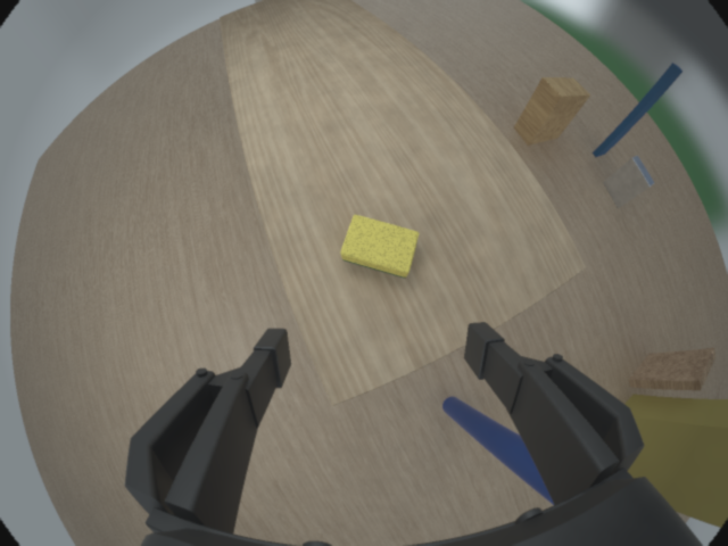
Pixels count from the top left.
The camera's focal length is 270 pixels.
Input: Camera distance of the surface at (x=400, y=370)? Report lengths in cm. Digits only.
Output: 39.5
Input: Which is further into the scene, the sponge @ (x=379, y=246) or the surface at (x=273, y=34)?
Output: surface at (x=273, y=34)
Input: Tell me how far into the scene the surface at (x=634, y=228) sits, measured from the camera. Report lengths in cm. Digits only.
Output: 135.1
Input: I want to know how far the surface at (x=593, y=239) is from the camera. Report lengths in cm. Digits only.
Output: 133.3
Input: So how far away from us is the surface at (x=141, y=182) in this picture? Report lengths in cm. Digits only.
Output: 153.3
